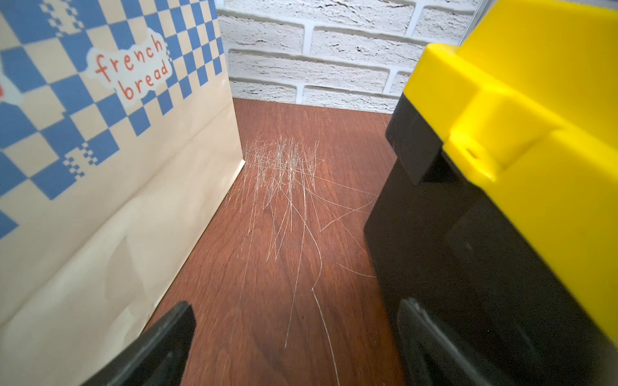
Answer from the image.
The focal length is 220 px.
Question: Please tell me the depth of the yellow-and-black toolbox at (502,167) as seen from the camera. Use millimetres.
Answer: The camera is 78 millimeters from the yellow-and-black toolbox at (502,167).

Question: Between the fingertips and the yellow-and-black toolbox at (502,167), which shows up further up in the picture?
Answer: In the picture, the yellow-and-black toolbox at (502,167) appears further up.

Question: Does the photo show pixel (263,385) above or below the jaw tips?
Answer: In the photo, pixel (263,385) is below the jaw tips.

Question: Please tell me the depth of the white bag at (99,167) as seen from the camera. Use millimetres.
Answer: The camera is 105 millimeters from the white bag at (99,167).

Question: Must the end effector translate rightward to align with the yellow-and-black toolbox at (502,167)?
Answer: Yes

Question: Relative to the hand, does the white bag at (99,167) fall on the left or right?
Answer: Left!

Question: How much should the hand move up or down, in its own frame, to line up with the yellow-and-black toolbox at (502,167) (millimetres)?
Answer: Looks like 60 millimeters up.

